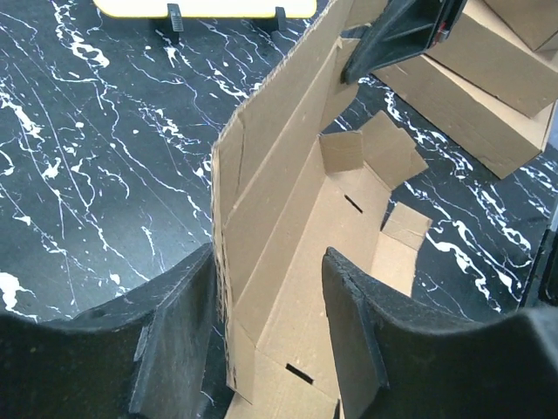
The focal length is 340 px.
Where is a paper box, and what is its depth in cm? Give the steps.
Pixel: (504, 139)
Edge pixels: (395, 91), (544, 148)
Size in pixels = sqrt((544 - 395)^2 + (148 - 91)^2) = 160 px
Physical size: about 21.1 cm
Distance = focal length * physical size / size in pixels = 340 * 21.1 / 160 = 44.8 cm
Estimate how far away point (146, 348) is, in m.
0.069
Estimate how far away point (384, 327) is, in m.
0.068
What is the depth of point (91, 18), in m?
0.383
